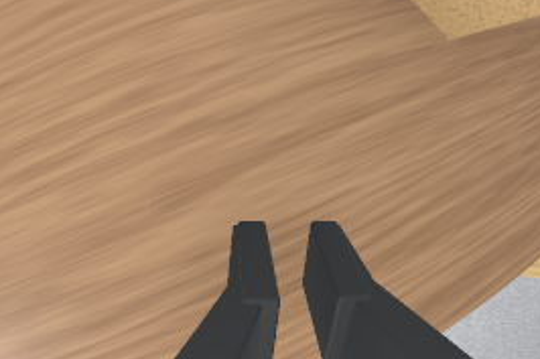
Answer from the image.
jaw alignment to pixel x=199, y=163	2.6 cm to the left, then 2.6 cm up
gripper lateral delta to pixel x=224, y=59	1.9 cm to the left
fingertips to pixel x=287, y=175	2.5 cm
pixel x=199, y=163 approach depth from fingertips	1.2 cm
